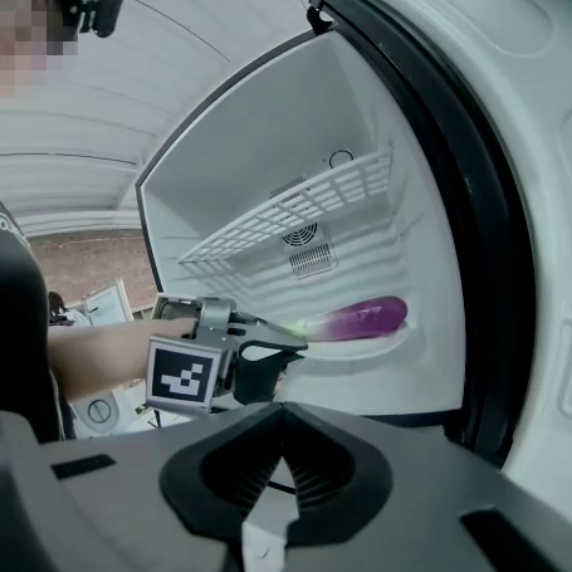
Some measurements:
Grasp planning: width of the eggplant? 4.4 centimetres
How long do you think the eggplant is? 15.1 centimetres
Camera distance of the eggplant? 23.2 centimetres
